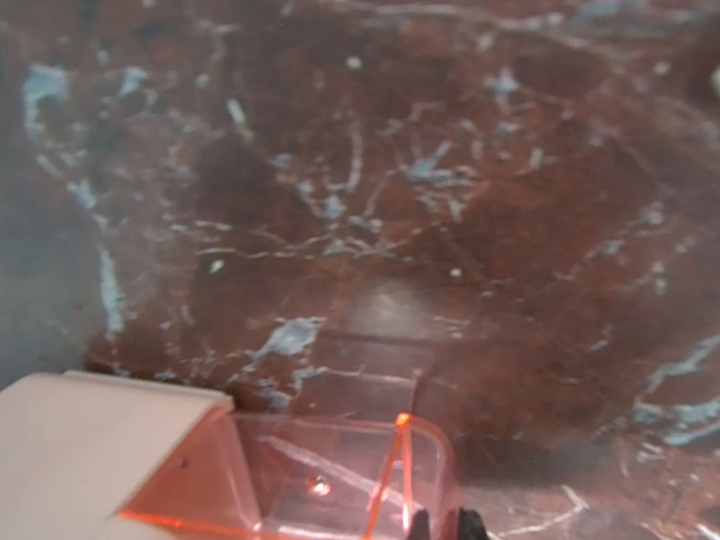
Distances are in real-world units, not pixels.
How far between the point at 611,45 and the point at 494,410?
0.225ft

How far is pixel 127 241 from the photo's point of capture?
0.105m

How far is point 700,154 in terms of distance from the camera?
0.059 meters

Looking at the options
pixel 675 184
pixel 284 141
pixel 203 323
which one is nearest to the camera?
pixel 675 184

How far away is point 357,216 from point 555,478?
0.238 feet

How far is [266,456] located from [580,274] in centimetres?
9.3

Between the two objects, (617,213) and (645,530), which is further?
(645,530)

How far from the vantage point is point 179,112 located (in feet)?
0.289

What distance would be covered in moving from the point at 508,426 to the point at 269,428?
0.061 m

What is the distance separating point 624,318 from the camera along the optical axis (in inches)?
2.85

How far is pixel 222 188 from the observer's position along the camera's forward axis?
0.091 metres

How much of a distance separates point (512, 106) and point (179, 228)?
0.071m

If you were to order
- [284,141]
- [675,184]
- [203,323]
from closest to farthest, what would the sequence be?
1. [675,184]
2. [284,141]
3. [203,323]

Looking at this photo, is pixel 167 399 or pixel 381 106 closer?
pixel 381 106

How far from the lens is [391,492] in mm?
113

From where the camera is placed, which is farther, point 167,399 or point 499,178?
point 167,399

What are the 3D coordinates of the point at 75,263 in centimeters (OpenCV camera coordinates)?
(-6.3, -0.1, 11.3)

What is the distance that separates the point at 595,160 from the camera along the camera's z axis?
0.065m

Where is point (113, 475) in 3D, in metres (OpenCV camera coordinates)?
(-0.045, 0.037, 0.091)

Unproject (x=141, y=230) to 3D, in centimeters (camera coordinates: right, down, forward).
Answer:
(-4.5, -0.8, 10.3)

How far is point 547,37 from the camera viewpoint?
61mm

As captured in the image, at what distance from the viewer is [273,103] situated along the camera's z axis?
0.081 metres
